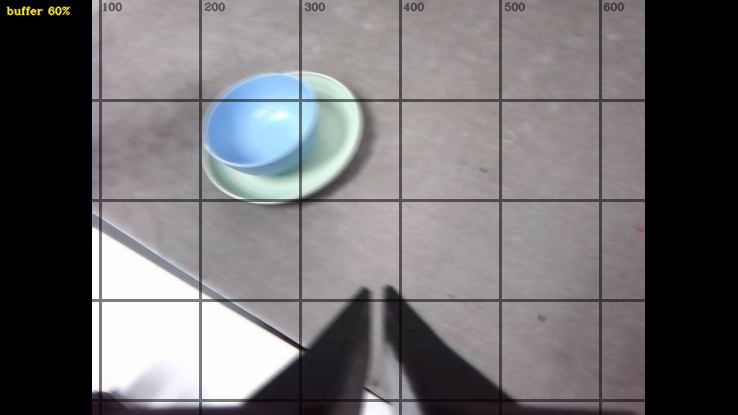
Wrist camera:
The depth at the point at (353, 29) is 579 millimeters.
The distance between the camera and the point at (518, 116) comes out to 459 millimeters.
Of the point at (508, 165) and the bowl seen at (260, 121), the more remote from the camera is the bowl seen at (260, 121).
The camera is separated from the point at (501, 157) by 437 millimeters.
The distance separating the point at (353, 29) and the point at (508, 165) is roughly 319 millimeters.
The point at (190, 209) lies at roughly 474 millimeters from the camera.
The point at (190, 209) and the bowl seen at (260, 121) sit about 139 millimeters from each other.
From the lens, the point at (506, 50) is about 510 millimeters away.
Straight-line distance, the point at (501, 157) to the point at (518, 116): 62 millimeters.
